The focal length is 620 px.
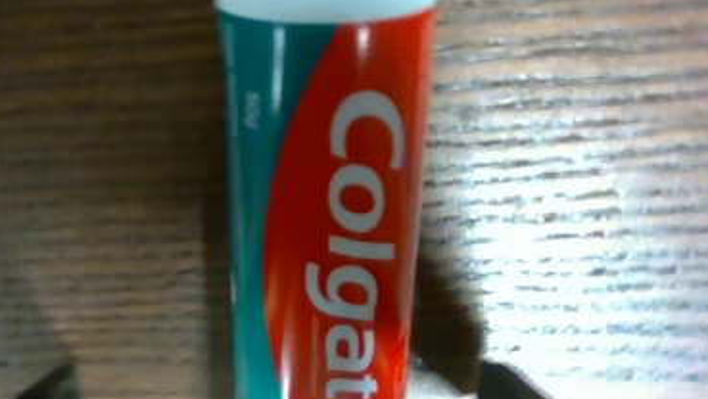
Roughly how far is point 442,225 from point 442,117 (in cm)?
1.6

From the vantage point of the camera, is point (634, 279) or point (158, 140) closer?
point (158, 140)

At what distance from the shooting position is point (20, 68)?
70 millimetres

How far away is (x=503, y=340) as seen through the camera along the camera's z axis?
10.3 centimetres

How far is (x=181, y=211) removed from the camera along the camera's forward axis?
8.3 cm

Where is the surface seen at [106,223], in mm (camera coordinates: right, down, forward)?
(-34, 3, 82)

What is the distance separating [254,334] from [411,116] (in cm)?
3.2

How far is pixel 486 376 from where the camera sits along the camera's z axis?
3.70 inches

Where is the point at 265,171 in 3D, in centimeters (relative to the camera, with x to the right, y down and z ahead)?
(-0.9, -0.3, 6.3)

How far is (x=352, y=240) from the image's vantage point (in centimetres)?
6.7

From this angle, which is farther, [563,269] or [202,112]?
[563,269]

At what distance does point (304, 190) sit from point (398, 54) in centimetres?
1.6

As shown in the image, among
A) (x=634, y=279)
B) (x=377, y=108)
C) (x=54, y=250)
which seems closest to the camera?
(x=377, y=108)

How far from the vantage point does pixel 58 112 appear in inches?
2.90

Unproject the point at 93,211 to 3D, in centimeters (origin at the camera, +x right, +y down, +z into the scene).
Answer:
(-3.5, 0.2, 8.1)

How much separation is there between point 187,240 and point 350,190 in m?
0.032

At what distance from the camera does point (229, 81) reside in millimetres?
63

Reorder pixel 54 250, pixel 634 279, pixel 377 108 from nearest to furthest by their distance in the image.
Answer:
pixel 377 108 → pixel 54 250 → pixel 634 279

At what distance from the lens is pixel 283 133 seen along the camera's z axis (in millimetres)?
61

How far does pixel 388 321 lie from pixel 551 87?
3.7cm

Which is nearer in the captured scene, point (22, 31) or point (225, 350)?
point (22, 31)

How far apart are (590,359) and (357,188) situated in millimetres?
63

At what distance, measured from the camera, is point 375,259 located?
2.73 inches
